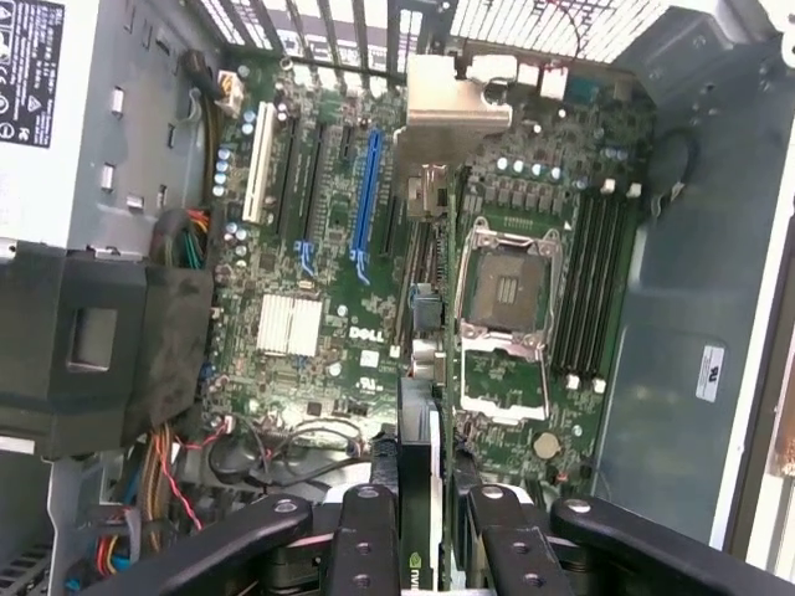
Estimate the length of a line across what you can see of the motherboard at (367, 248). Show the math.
True size: about 30.3 cm
Edge pixels: (227, 223), (622, 294)
Apparent size = sqrt((622 - 227)^2 + (294 - 223)^2) = 401 px
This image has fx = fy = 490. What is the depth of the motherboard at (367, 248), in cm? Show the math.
Depth = focal length * true size / apparent size = 490 * 30.3 / 401 = 37.0 cm
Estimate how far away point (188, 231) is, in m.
0.32
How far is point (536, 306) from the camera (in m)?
0.37
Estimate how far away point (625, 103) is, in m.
0.37
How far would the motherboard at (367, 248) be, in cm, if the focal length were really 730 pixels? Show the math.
Depth = focal length * true size / apparent size = 730 * 30.3 / 401 = 55.2 cm
